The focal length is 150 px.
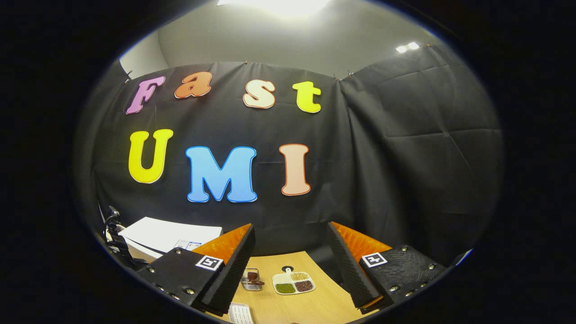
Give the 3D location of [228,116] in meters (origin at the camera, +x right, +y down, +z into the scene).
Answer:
(-0.293, -0.272, 0.633)

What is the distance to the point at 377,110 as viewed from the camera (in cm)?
61.9

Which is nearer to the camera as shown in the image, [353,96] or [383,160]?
[383,160]

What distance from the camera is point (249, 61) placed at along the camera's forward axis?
0.72 metres

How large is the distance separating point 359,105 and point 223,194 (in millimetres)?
933

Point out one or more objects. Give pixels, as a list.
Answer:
- metal basket [250,279]
- white tray [238,312]

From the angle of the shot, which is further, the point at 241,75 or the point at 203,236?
the point at 241,75

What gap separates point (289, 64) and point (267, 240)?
1353mm

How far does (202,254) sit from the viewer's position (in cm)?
7.5

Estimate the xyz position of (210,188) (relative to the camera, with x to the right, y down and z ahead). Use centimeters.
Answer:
(-35.6, 12.5, 58.9)

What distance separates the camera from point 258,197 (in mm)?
666

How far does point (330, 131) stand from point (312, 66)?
27.88 inches

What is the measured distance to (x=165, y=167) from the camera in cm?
49.9

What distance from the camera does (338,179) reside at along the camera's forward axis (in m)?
0.79

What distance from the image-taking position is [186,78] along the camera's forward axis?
1.734 ft

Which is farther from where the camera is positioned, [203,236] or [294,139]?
[294,139]

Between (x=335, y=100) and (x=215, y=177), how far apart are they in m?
0.90

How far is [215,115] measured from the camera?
0.61 meters
